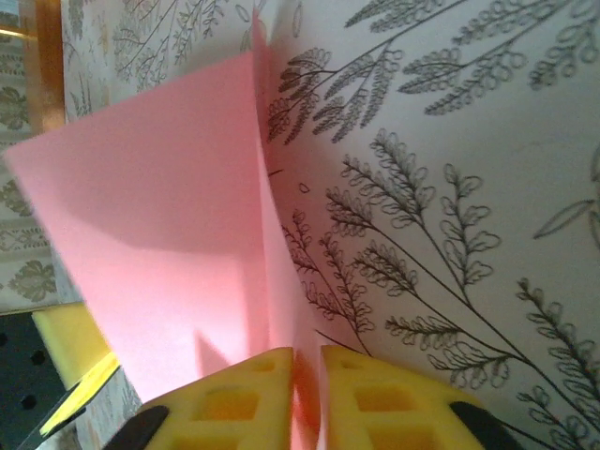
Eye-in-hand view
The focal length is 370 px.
(1) Quick one: the spot at [322, 319] nearer the lens than the spot at [407, 327]?
Solution: No
(2) Quick one: the spot at [38, 241] nearer the lens than the spot at [507, 130]?
Solution: No
(3) Quick one: the spot at [532, 330] nearer the lens than the spot at [307, 378]?
Solution: Yes
(4) How far is the spot at [532, 330] to the spot at [407, 327] in centimetres? Answer in a sentence.
Solution: It's about 2.5 cm.
